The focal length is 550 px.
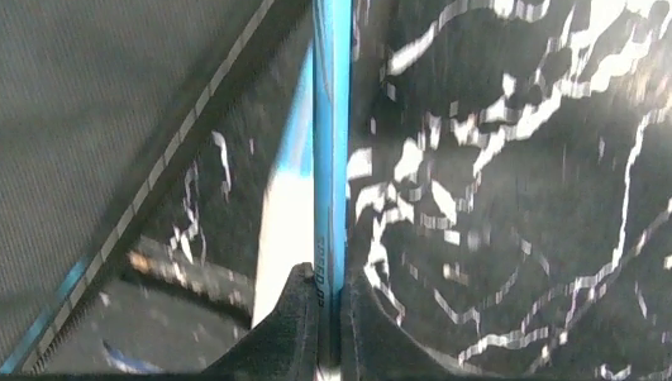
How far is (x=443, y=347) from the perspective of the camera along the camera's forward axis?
9.38 inches

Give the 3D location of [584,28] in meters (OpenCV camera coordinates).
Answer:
(0.071, -0.046, 0.157)

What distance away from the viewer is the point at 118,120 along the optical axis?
0.187 metres

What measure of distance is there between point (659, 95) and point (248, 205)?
149 mm

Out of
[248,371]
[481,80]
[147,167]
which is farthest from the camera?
[147,167]

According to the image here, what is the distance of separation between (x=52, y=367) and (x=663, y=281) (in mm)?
332

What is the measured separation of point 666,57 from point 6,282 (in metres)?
0.218

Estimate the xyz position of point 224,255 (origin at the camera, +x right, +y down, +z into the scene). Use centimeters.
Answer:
(-4.9, 2.8, 24.0)

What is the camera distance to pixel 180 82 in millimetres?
193

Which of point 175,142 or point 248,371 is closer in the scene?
point 248,371

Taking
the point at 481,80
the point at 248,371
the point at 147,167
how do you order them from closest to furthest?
the point at 248,371, the point at 481,80, the point at 147,167

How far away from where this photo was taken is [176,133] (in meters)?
0.200

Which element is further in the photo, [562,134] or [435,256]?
[435,256]

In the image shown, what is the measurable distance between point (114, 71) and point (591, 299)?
0.624ft

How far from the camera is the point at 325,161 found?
0.109 meters

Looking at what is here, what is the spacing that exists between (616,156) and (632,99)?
19 millimetres

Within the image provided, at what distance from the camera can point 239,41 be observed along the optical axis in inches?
7.29

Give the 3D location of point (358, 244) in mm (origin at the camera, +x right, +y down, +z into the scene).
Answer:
(9, 22, 219)

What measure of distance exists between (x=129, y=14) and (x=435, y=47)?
0.099 metres

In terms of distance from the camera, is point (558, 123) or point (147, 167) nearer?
point (558, 123)

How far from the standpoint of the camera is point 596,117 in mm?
170

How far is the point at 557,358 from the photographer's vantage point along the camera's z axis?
0.741 feet

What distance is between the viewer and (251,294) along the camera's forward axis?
0.253 metres
